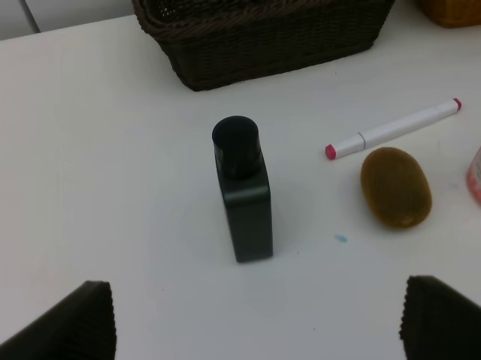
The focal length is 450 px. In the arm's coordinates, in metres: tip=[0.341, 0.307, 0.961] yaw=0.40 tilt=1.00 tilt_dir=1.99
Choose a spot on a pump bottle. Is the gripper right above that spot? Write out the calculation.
Pump bottle: pixel (242, 195)
Where the gripper would land: below the image
Gap right in the image ≈ -0.009 m
Gap up in the image ≈ 0.128 m
Image right, in the arm's axes = (cos(yaw), sin(yaw)) = (cos(0.40), sin(0.40)) = (0.921, 0.389)
Image up, in the arm's axes = (-sin(yaw), cos(yaw)) = (-0.389, 0.921)
Move = gap right · image right + gap up · image up = -0.009 · (0.921, 0.389) + 0.128 · (-0.389, 0.921) = (-0.058, 0.114) m
Target = tip + move = (0.341, 0.307) + (-0.058, 0.114) = (0.283, 0.421) m
Distance to move = √((-0.058)² + 0.114²) = 0.128 m
Lined up (within 0.02 m)? 0.128 ≥ 0.02, so no
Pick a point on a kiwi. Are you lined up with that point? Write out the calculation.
Kiwi: pixel (394, 186)
Where the gripper would land: below the image
Gap right in the image ≈ 0.122 m
Gap up in the image ≈ 0.174 m
Image right, in the arm's axes = (cos(yaw), sin(yaw)) = (cos(0.40), sin(0.40)) = (0.921, 0.389)
Image up, in the arm's axes = (-sin(yaw), cos(yaw)) = (-0.389, 0.921)
Move = gap right · image right + gap up · image up = 0.122 · (0.921, 0.389) + 0.174 · (-0.389, 0.921) = (0.045, 0.208) m
Target = tip + move = (0.341, 0.307) + (0.045, 0.208) = (0.386, 0.515) m
Distance to move = √(0.045² + 0.208²) = 0.213 m
Lined up (within 0.02 m)? 0.213 ≥ 0.02, so no
